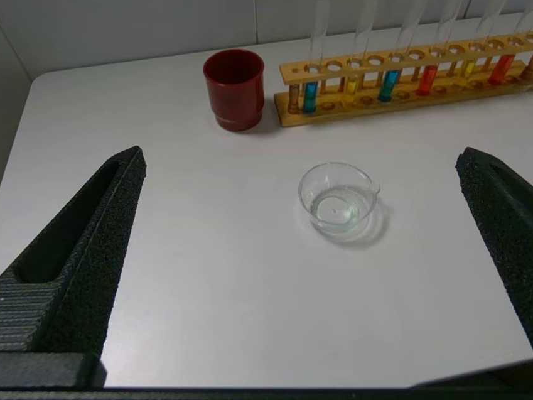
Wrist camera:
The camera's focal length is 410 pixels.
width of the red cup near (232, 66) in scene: 7.2 cm.
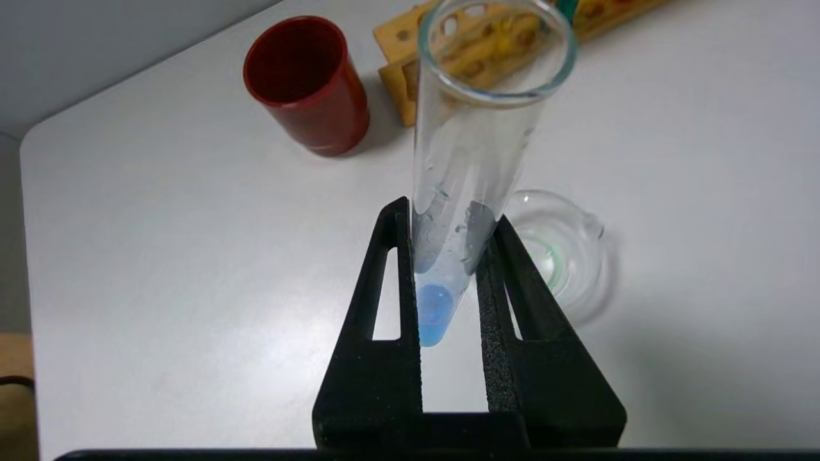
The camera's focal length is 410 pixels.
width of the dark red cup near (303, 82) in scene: 7.2 cm.
